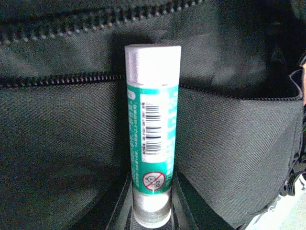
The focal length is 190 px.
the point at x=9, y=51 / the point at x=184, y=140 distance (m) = 0.08
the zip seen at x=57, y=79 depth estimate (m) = 0.07
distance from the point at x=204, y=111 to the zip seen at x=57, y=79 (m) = 0.06
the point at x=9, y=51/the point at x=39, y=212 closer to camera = point at x=9, y=51
